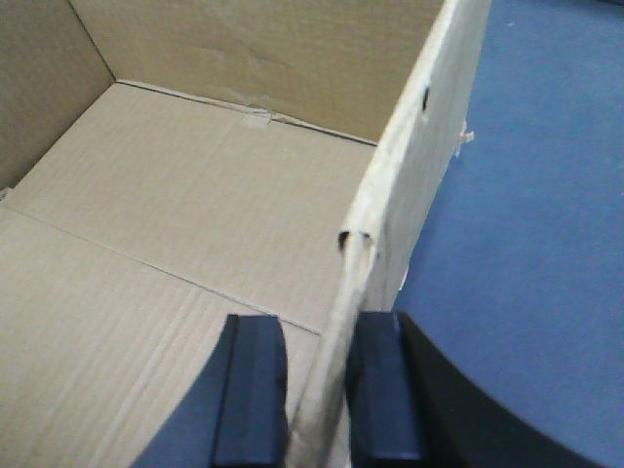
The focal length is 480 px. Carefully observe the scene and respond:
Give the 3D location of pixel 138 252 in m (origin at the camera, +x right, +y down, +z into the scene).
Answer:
(-0.116, 0.023, 0.323)

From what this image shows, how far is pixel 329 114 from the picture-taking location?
1.127 feet

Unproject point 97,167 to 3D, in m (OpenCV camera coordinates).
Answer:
(-0.164, -0.038, 0.370)

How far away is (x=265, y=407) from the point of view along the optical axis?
7.7cm

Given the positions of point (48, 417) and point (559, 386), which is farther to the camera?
point (559, 386)

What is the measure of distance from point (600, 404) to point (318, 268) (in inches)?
12.11

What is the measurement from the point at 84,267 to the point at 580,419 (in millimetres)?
421

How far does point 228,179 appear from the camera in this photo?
346mm

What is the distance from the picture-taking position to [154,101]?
15.72 inches

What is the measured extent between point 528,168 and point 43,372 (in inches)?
20.52

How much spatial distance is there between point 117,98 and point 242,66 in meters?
0.133

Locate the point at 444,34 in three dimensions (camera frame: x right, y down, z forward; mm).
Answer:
(37, -51, 135)

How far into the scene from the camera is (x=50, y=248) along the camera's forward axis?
1.097 ft

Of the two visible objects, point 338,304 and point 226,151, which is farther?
point 226,151

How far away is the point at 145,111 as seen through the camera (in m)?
0.395

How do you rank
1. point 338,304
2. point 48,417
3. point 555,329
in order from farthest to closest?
point 555,329 > point 48,417 > point 338,304

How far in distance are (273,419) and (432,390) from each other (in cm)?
2.5

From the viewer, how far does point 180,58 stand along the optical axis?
36.3cm

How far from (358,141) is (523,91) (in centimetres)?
38.2

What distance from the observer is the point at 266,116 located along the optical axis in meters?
0.372

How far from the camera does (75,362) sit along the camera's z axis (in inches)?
11.32

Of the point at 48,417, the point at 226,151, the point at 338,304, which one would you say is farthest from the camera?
the point at 226,151

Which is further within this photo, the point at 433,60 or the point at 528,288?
the point at 528,288
